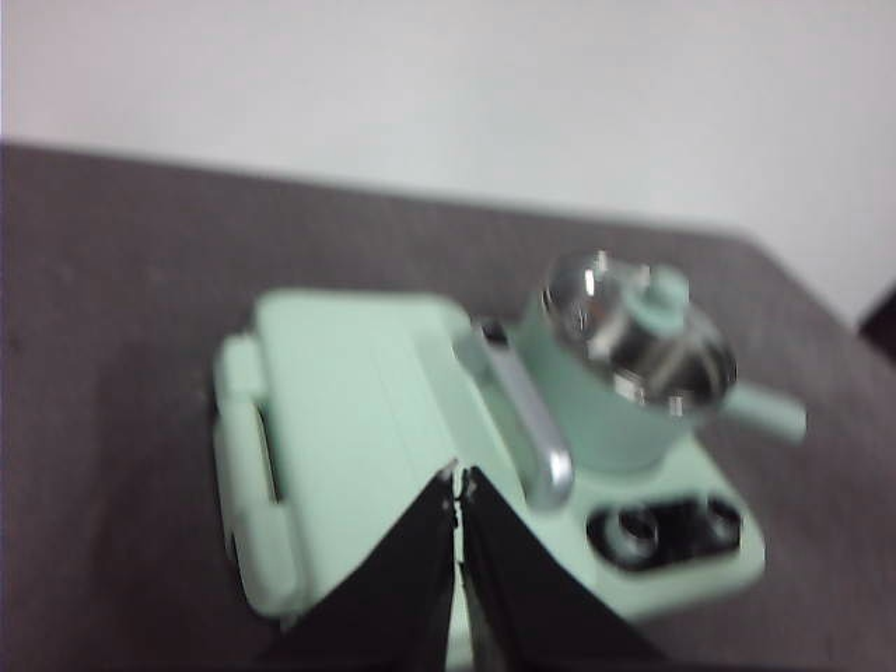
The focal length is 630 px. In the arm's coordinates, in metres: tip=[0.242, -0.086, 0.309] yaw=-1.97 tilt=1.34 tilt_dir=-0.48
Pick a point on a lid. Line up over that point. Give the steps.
Lid: pixel (626, 318)
Spot straight below the gripper: below the image
Error right in the image ≈ 0.164 m
Error up in the image ≈ 0.305 m
Image right, in the arm's axes = (cos(yaw), sin(yaw)) = (cos(-1.97), sin(-1.97)) = (-0.389, -0.921)
Image up, in the arm's axes = (-sin(yaw), cos(yaw)) = (0.921, -0.389)
Move = error right × image right + error up × image up = 0.164 × (-0.389, -0.921) + 0.305 × (0.921, -0.389) = (0.217, -0.270) m
Goal = tip + move = (0.242, -0.086) + (0.217, -0.270) = (0.459, -0.356) m
Length of the move = √(0.217² + (-0.270)²) = 0.346 m
Lined up to begin with (within 0.02 m)? 0.346 ≥ 0.02, so no
